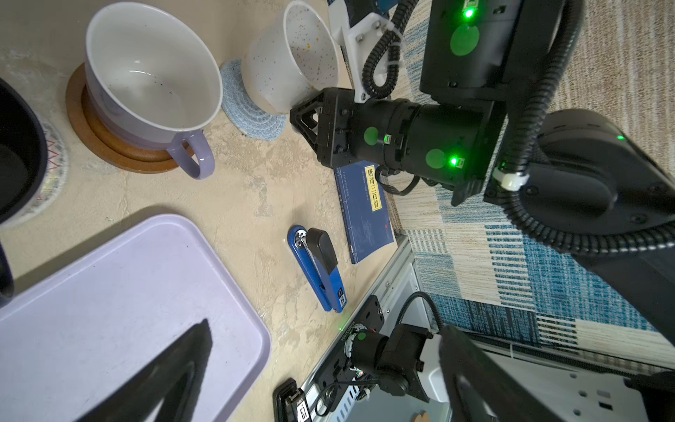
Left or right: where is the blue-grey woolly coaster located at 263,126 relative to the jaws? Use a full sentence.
To line up with the blue-grey woolly coaster located at 263,126, the gripper must shift left.
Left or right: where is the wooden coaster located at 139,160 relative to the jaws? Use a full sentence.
To line up with the wooden coaster located at 139,160, the gripper must shift left.
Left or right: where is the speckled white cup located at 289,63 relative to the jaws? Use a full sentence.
To line up with the speckled white cup located at 289,63, the gripper must shift left.
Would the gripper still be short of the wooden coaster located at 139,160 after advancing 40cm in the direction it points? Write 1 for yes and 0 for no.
0
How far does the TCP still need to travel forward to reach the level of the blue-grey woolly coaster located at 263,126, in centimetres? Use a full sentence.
Along the gripper's pointing direction, the blue-grey woolly coaster located at 263,126 lies ahead of the fingertips by 28.2cm.
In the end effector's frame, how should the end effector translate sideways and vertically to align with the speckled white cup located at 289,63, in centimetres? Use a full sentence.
The in-plane displacement from the gripper axis to the speckled white cup located at 289,63 amounts to 3.7cm to the left and 10.0cm up.
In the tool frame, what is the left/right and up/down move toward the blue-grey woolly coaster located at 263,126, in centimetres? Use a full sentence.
In the gripper's frame, pointing the fingers straight at the blue-grey woolly coaster located at 263,126 calls for a shift of 8.8cm to the left and 3.0cm up.
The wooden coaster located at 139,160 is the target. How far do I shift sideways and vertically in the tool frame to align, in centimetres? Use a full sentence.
In the gripper frame, pointing the fingers straight at the wooden coaster located at 139,160 calls for a shift of 18.1cm to the left and 2.1cm up.
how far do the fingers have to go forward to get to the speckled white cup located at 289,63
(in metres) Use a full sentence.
The approach-axis offset between the TCP and the speckled white cup located at 289,63 is 0.212m.
